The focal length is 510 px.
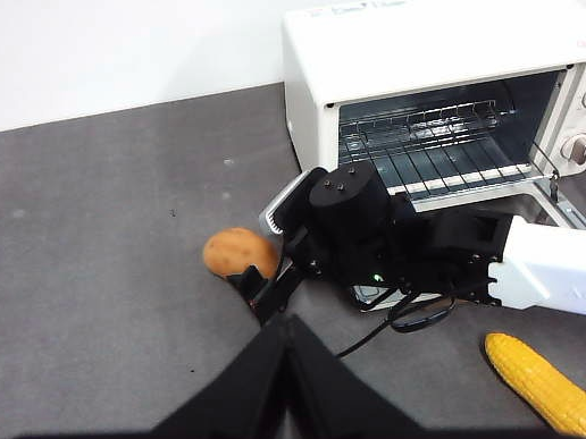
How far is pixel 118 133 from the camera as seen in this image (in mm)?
839

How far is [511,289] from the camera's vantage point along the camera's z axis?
387 millimetres

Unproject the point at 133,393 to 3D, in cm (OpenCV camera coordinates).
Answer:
(-16.5, 18.0, 52.9)

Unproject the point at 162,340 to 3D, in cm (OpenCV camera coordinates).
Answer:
(-14.4, 13.5, 57.0)

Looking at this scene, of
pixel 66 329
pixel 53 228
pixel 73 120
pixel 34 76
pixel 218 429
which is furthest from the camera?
pixel 73 120

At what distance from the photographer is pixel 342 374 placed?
9.6 centimetres

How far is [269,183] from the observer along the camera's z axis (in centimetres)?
74.1

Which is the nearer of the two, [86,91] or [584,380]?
[584,380]

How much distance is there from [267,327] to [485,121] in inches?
27.67

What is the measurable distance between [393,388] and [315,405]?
46.9 cm

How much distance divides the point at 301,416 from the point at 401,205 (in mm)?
344

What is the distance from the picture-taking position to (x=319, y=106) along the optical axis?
20.77 inches

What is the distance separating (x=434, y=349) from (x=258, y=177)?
0.35m

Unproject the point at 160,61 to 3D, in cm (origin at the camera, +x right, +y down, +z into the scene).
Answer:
(-21.6, -25.8, 84.6)

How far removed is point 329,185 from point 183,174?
377 millimetres

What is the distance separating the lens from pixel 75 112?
0.87m

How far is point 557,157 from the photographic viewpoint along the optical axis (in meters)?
0.65

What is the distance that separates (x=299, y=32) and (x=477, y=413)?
0.46 metres

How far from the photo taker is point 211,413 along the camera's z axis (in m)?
0.08

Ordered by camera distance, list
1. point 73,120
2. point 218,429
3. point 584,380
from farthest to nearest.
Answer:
point 73,120
point 584,380
point 218,429

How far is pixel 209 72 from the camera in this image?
2.884 ft

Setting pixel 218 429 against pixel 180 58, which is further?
pixel 180 58
